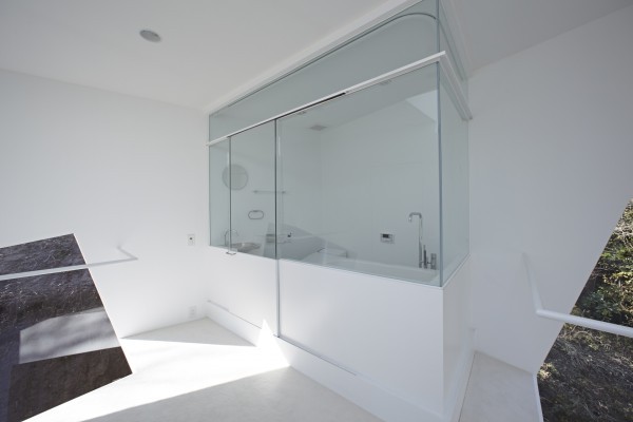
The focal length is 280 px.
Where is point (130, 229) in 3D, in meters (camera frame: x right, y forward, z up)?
(-2.17, 3.23, -0.22)

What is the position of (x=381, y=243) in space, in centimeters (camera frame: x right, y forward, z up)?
(66, 282, -33)

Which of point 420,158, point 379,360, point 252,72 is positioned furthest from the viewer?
point 252,72

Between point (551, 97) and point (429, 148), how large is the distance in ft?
3.86

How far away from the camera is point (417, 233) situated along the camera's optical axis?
8.10ft

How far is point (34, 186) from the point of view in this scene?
2707mm

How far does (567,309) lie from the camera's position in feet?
7.25

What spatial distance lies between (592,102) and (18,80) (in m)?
4.92

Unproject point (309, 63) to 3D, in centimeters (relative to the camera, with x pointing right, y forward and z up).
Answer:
(-6, 246, 131)

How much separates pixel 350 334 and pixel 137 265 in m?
2.66

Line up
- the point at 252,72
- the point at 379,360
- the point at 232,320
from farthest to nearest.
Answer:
the point at 232,320, the point at 252,72, the point at 379,360

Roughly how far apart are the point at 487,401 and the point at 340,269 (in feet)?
4.76

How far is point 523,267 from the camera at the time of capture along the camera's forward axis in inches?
94.8

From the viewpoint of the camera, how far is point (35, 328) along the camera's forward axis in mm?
2639

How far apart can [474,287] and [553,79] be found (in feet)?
6.23

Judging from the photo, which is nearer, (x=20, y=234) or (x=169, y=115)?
(x=20, y=234)

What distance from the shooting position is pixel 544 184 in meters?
2.29

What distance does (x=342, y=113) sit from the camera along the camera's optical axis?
8.69 ft

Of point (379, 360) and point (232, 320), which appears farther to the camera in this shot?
point (232, 320)

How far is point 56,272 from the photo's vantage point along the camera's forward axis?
2.83 meters

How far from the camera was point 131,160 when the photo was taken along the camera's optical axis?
325 centimetres

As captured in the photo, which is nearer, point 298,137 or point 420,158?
point 420,158

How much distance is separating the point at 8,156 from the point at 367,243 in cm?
354
